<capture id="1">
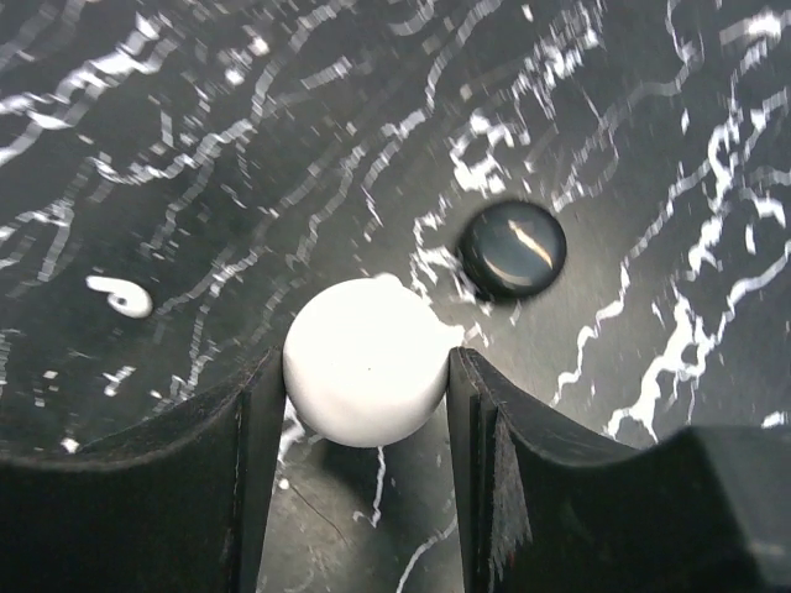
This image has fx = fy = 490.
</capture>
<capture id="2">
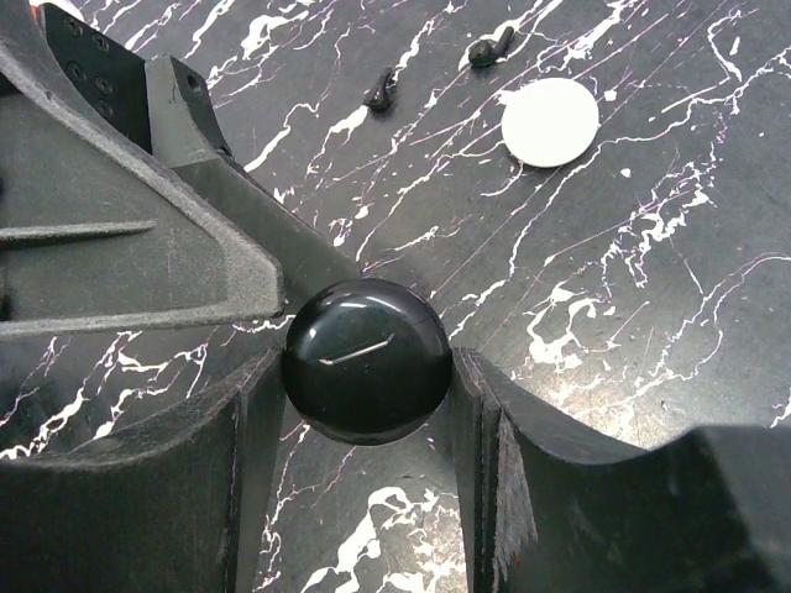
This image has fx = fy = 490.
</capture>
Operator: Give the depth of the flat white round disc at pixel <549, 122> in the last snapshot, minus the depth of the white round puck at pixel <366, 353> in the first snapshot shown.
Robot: 0.123m
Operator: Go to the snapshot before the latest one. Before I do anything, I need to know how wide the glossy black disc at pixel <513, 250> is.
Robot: 0.047m
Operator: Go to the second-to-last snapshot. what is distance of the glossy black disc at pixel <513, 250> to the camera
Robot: 0.218m
